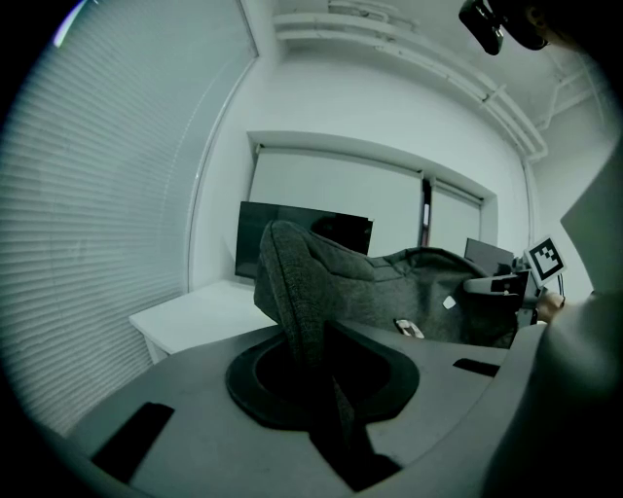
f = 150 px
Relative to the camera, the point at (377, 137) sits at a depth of 31.0 inches.
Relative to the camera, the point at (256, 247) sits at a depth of 25.9 inches.
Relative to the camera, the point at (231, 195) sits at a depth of 32.7 inches.
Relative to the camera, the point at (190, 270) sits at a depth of 24.3 inches.
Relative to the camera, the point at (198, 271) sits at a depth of 25.8 inches.
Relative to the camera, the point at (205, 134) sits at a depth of 20.9 inches.
